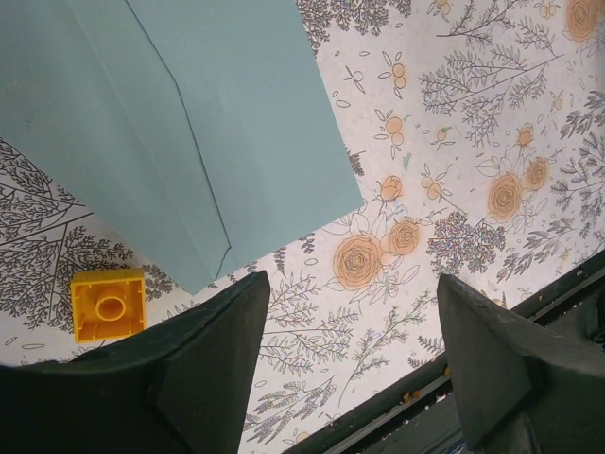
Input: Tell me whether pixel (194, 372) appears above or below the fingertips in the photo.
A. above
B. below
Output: B
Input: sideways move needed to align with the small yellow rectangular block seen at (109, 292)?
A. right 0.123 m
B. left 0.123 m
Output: B
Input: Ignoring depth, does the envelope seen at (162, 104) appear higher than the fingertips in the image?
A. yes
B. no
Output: A
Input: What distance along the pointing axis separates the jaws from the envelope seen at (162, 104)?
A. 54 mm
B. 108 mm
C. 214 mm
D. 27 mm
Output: B
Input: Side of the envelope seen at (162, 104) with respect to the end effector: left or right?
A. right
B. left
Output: B
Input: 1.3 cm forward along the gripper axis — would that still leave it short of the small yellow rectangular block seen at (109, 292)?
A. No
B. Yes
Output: B
